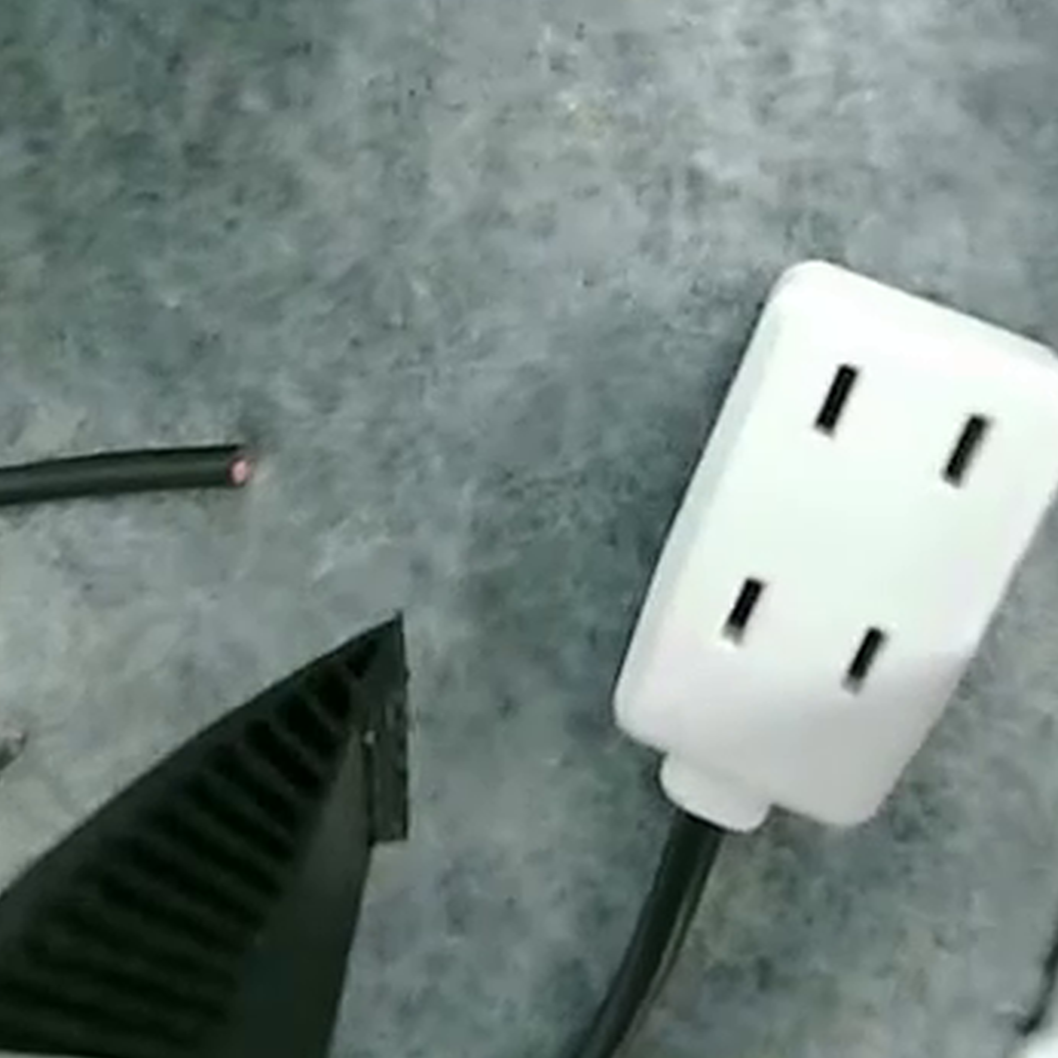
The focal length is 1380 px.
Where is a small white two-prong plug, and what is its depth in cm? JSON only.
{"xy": [894, 444], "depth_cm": 12.1}
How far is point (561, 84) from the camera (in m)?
0.140
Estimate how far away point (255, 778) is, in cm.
10.8
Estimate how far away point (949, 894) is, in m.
0.148
